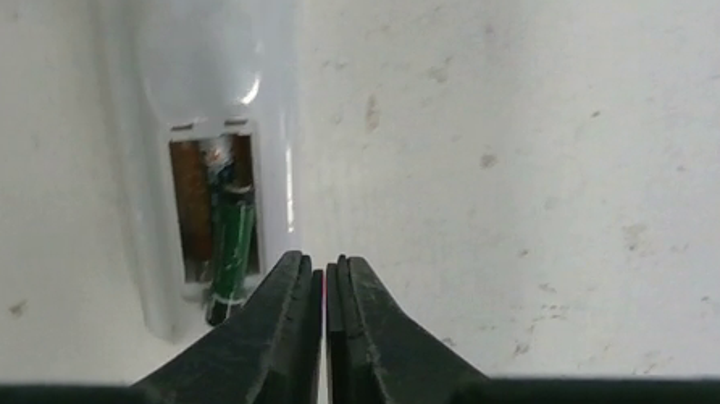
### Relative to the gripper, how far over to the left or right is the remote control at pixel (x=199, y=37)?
0.029m left.

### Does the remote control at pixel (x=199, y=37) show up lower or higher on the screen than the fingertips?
Higher.

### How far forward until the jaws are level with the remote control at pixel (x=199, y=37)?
0.052m.

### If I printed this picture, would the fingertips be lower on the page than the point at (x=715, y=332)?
No.

